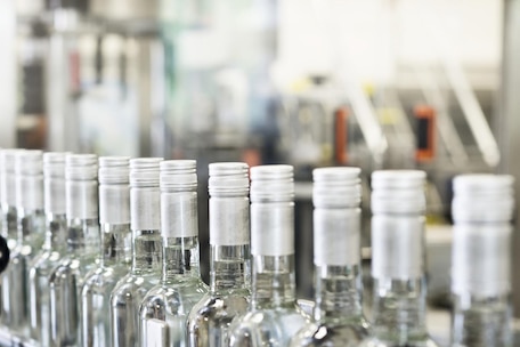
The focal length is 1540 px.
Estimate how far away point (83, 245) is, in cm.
123.9
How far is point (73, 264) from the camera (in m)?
1.239
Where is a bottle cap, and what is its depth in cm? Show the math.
Location: (482, 198)
Edges: (453, 200), (513, 196)
Apparent size = √((513 - 453)² + (200 - 196)²) = 60 px
Real size ≈ 3.3 cm
Depth = focal length · real size / apparent size = 1540 · 3.3 / 60 = 84.7 cm
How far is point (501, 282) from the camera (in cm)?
85.1
